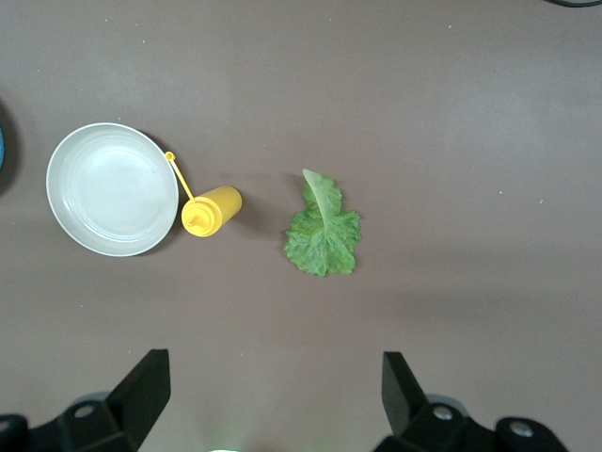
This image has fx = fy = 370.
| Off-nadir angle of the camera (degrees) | 11 |
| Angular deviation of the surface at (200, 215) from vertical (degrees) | 81 |
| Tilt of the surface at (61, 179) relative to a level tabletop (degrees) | 32 |
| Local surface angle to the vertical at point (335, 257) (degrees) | 77 |
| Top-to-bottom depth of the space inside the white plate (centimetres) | 2 |
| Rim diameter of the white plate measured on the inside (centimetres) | 18 |
